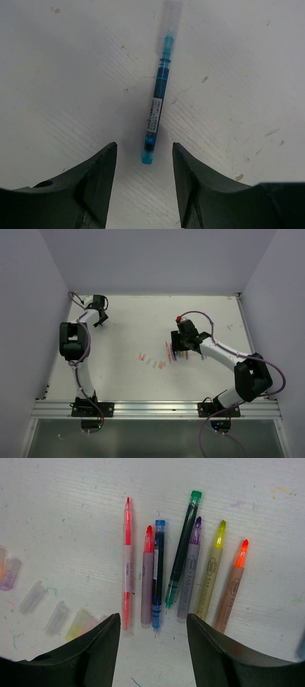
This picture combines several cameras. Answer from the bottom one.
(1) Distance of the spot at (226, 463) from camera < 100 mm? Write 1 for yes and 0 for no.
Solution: 0
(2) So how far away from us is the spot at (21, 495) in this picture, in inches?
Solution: ~8.7 in
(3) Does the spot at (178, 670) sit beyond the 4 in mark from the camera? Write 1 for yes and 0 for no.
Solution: 1
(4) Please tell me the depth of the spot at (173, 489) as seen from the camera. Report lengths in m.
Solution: ~0.194 m
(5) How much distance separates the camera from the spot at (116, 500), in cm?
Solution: ~20.4 cm
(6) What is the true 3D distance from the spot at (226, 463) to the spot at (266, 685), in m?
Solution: ~0.187 m
